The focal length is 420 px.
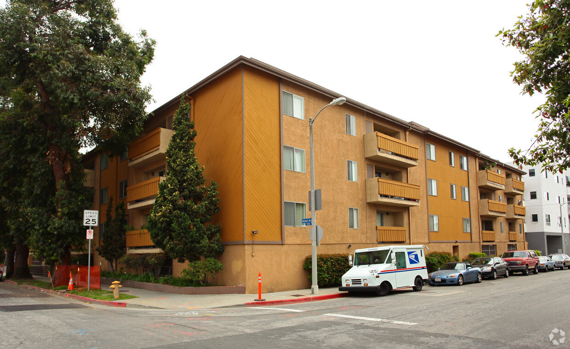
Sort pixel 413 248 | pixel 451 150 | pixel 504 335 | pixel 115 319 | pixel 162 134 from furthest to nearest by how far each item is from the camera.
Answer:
pixel 451 150
pixel 162 134
pixel 413 248
pixel 115 319
pixel 504 335

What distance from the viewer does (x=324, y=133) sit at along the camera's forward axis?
2322cm

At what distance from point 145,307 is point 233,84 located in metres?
10.8

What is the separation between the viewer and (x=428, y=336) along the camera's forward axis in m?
8.78

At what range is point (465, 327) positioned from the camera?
976 centimetres

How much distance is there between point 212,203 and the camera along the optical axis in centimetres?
1898

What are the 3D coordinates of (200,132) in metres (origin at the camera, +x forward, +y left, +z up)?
(22.05, 4.47, 2.24)

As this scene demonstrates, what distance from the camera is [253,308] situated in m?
14.1

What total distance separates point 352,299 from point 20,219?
18103 mm

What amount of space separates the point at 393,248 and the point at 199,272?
8423mm

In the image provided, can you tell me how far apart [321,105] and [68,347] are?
1835 cm

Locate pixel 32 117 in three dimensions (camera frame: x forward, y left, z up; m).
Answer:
(22.11, 13.42, 3.05)

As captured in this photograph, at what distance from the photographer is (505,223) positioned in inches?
1710

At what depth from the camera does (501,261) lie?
90.7ft

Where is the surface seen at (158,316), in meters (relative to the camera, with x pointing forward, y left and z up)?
(12.52, 3.81, -4.26)

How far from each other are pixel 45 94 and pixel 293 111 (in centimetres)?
1330

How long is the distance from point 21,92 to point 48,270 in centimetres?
1940

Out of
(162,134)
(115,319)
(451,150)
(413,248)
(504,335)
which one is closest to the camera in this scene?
(504,335)

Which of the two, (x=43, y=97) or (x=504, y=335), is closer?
(x=504, y=335)

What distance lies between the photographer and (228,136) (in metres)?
19.9

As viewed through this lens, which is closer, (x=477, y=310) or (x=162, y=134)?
(x=477, y=310)

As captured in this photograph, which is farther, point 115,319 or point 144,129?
point 144,129

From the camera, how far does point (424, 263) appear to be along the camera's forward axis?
19.5 metres
